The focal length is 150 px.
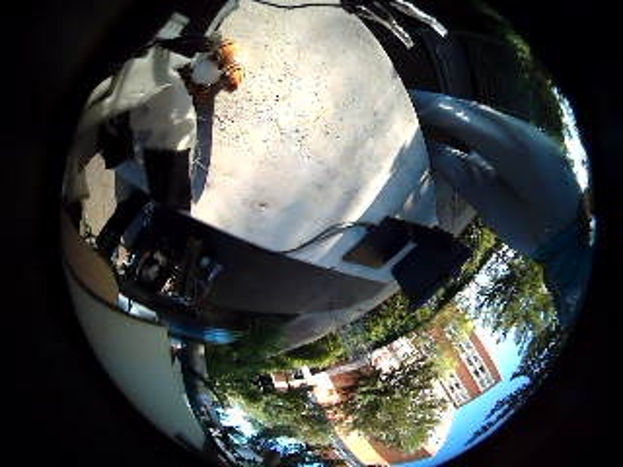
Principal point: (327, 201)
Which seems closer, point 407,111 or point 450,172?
point 407,111

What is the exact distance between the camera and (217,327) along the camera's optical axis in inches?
9.01

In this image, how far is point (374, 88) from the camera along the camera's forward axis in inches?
9.88

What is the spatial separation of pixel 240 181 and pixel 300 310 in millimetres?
2247

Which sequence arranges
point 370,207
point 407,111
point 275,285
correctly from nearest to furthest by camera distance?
point 407,111 < point 370,207 < point 275,285

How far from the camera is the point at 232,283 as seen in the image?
3.707 ft

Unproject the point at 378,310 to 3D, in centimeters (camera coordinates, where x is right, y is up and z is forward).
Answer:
(152.3, -271.8, 362.2)

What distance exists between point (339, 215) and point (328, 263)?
0.798 ft

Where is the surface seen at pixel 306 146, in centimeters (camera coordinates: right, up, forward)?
(-3.9, 14.0, 28.2)

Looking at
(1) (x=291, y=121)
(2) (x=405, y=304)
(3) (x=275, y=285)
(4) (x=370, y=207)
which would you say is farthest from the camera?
(2) (x=405, y=304)

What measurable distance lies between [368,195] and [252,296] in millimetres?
1591

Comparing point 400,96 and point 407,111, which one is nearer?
point 400,96

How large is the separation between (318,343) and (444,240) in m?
5.586

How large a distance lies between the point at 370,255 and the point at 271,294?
1318mm

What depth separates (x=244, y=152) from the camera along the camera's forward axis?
0.243 metres

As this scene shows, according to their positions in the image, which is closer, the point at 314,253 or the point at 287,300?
the point at 314,253

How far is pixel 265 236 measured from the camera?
382 mm

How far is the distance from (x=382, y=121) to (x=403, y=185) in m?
0.244

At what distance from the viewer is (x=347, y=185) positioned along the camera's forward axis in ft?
1.237

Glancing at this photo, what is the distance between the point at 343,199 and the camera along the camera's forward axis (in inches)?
15.72

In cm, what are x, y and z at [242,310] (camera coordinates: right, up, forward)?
(-102.0, -116.2, 144.7)

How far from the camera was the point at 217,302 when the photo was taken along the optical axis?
1.213 meters

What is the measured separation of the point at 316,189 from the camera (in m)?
0.351
